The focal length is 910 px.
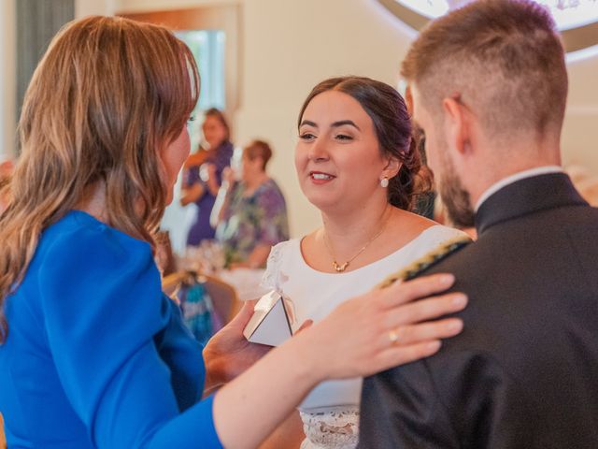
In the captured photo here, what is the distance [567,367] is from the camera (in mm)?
1219

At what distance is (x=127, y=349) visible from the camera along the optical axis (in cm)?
137

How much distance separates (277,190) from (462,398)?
557 cm

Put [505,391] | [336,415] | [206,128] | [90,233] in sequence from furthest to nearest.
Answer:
[206,128], [336,415], [90,233], [505,391]

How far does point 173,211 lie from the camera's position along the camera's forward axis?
8.92 metres

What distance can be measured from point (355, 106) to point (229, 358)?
0.87m

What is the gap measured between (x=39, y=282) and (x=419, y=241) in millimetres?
1274

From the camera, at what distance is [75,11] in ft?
29.8

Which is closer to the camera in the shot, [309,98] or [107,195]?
[107,195]

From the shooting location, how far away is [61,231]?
1.44 meters

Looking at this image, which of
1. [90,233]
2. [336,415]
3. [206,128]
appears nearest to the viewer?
[90,233]

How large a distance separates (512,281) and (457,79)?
0.29 metres

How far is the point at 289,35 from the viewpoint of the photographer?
8.16 meters

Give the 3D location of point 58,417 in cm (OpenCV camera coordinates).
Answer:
(-39, 31, 146)

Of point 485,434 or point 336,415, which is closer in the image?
point 485,434

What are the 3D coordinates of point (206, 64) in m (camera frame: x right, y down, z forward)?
(-0.88, -1.53, 8.67)

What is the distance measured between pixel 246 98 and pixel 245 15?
770 millimetres

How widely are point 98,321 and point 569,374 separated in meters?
0.68

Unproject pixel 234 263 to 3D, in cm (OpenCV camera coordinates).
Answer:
(-46, 28, 657)

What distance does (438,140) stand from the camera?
131cm

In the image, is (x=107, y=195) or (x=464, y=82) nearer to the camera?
(x=464, y=82)

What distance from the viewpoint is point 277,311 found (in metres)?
1.94

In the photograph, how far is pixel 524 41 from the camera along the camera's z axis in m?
1.27
